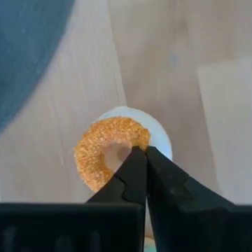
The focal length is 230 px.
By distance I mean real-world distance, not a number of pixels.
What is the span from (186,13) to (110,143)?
0.331ft

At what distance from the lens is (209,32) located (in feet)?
0.493

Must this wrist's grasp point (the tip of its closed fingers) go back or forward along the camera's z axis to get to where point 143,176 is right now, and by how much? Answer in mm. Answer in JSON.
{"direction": "back", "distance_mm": 32}

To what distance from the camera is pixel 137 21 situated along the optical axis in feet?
0.489

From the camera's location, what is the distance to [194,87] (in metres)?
0.150

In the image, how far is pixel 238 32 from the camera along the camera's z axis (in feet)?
0.495

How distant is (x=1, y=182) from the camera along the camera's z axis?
0.482 ft

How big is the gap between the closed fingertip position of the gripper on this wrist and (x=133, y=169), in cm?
2.8

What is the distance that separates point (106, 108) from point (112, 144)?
35 mm

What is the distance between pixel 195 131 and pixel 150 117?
1.26 inches

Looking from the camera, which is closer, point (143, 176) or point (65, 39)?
point (143, 176)

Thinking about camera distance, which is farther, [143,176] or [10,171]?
[10,171]

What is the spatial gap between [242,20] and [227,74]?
0.037 metres

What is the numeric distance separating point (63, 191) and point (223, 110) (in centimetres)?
11.8

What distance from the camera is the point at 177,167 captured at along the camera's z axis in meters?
0.084

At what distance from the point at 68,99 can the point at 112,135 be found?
4.6 cm

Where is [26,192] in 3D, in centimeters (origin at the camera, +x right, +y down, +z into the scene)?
(-6.6, 4.3, 14.8)

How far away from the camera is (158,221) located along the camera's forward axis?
82 mm

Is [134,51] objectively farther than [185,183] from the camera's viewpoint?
Yes

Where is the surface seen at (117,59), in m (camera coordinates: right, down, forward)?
(-0.005, -0.043, 0.149)

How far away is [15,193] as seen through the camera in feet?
0.483

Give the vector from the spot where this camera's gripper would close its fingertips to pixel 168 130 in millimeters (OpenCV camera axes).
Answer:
(19, -15, 41)

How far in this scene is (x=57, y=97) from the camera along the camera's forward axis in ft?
0.485

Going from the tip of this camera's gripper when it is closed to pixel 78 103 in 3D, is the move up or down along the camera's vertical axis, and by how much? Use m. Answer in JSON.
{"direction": "up", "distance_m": 0.033}

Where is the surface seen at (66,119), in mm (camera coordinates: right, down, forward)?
(-39, -4, 148)
